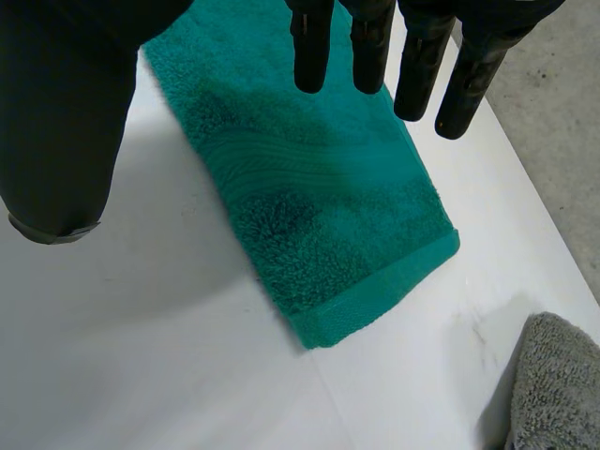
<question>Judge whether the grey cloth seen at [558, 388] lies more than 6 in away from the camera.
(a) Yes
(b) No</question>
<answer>(a)</answer>
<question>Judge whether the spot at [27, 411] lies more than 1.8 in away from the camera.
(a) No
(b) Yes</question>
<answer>(b)</answer>
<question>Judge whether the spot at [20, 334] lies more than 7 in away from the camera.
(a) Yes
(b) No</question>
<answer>(b)</answer>
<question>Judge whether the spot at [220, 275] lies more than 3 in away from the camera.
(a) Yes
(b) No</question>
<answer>(a)</answer>
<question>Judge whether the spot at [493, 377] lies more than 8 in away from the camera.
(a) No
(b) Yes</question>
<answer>(b)</answer>
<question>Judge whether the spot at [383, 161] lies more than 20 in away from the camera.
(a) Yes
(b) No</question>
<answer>(b)</answer>
